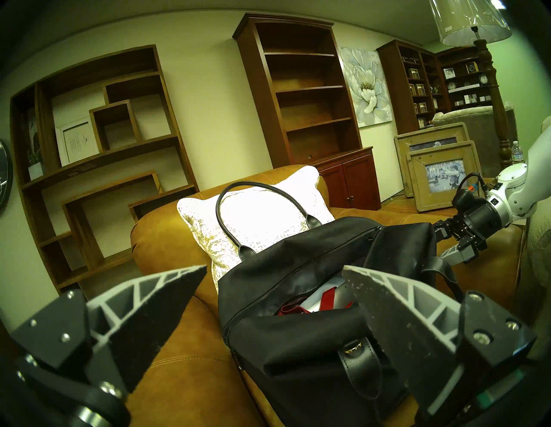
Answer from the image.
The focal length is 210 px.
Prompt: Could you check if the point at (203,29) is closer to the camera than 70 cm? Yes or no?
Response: No

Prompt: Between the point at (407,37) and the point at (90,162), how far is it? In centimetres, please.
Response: 466.5

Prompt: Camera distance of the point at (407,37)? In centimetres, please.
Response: 286.1

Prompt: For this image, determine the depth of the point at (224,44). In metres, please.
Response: 1.658

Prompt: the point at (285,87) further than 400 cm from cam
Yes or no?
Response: No

